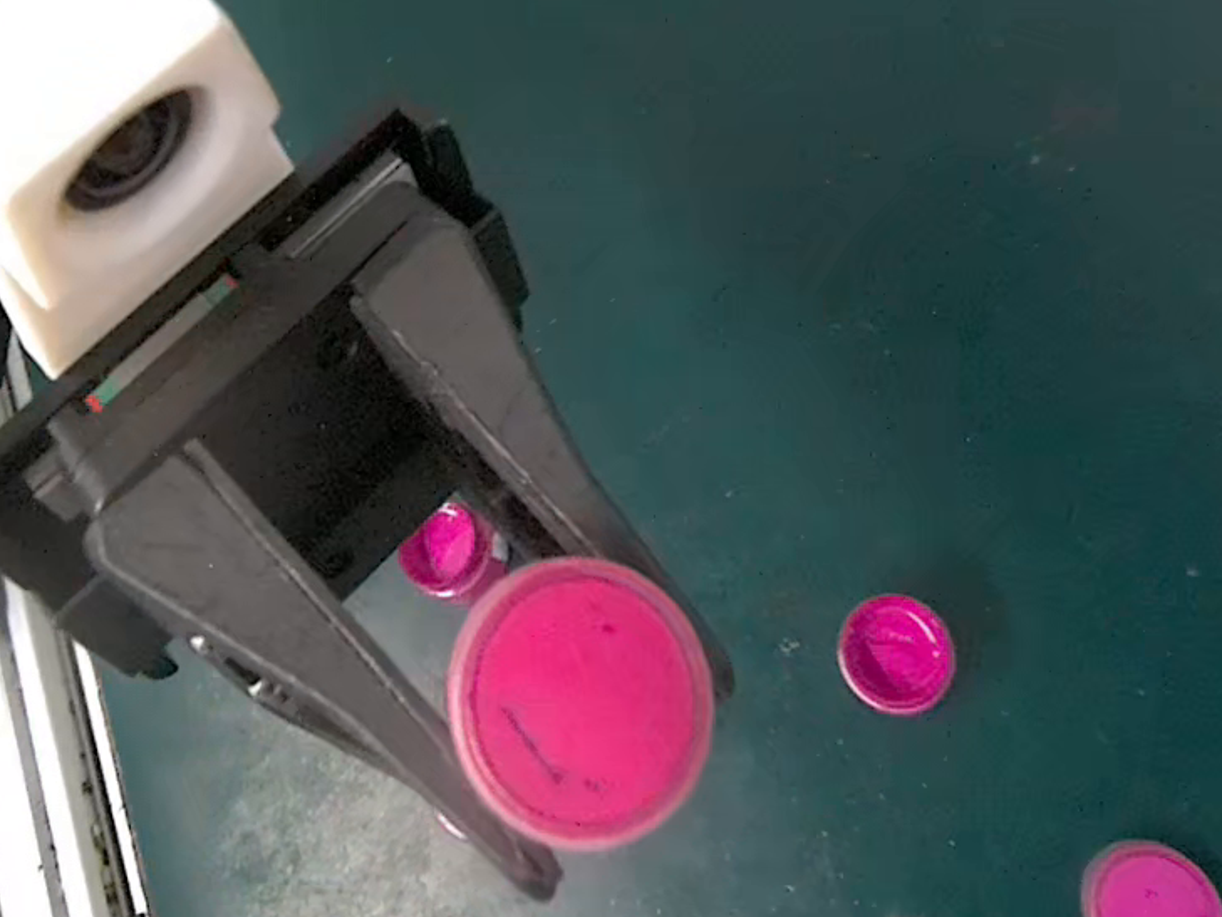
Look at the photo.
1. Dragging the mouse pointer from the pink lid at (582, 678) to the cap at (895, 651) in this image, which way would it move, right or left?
Right
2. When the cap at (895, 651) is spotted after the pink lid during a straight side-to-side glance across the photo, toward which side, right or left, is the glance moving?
Right
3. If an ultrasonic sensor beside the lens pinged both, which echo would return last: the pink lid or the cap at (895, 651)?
The cap
